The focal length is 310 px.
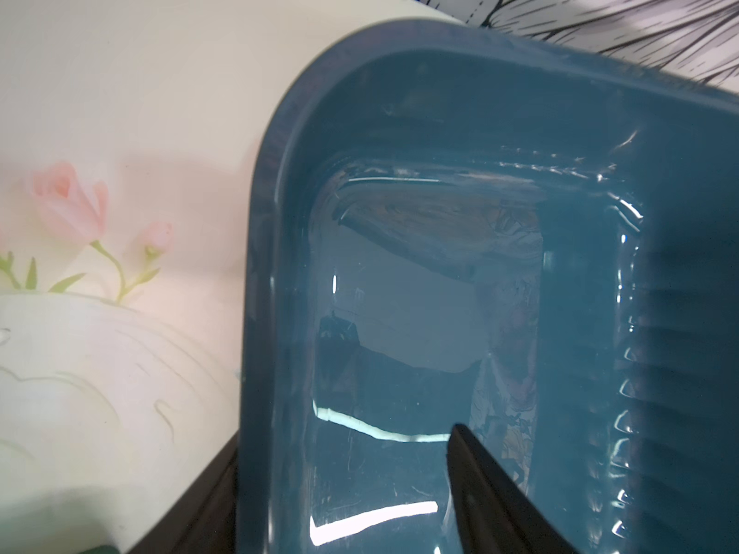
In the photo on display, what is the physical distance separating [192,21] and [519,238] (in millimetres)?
182

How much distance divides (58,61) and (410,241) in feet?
0.523

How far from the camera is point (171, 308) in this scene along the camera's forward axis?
0.431 ft

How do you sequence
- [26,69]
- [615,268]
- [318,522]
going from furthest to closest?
1. [615,268]
2. [318,522]
3. [26,69]

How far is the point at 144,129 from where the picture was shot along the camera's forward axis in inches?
4.87

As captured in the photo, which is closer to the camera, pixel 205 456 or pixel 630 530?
pixel 205 456

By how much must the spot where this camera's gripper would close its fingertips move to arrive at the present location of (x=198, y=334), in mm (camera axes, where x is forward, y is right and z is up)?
(39, -72, 24)

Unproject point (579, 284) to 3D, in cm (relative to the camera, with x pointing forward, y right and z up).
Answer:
(18.4, 12.0, -0.4)

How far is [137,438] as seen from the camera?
0.131 meters

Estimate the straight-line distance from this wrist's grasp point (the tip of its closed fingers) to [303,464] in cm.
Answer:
7.6

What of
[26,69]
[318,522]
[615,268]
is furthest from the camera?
[615,268]

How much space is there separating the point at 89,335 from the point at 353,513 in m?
0.147

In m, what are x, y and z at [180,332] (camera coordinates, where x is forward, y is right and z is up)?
(0.133, -0.083, -0.023)

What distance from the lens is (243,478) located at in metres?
0.068

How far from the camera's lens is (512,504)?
0.066 m

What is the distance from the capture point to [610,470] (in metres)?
0.205

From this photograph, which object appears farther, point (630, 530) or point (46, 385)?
point (630, 530)

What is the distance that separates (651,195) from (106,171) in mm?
267

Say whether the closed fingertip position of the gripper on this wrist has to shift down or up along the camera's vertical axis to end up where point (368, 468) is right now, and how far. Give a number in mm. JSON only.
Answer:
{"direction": "down", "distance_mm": 46}

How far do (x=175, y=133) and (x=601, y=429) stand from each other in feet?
0.912

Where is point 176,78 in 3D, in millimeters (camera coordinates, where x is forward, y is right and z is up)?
(126, -82, 79)

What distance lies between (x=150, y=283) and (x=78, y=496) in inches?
3.43

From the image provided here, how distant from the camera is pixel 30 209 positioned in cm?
11.4

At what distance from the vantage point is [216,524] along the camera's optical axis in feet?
0.200

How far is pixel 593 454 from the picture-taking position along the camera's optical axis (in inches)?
7.96

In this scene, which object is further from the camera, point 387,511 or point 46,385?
point 387,511

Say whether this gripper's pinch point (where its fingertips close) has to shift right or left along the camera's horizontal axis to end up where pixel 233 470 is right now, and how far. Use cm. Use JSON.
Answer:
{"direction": "left", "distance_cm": 2.6}
